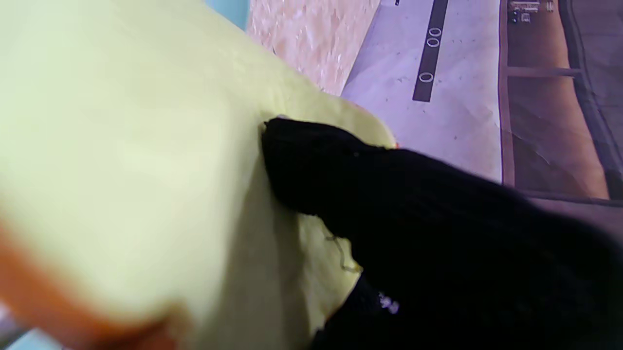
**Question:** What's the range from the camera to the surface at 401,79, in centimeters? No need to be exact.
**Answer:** 60 centimeters.

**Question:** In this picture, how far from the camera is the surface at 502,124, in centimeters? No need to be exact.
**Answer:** The surface at 502,124 sits about 48 centimeters away.

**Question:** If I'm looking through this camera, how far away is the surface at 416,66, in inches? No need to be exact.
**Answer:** Its depth is about 24 inches.

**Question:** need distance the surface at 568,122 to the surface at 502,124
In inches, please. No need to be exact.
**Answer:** I'd say 4 inches.

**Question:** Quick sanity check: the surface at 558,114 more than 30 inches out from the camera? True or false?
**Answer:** false

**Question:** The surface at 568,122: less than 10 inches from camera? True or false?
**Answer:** false

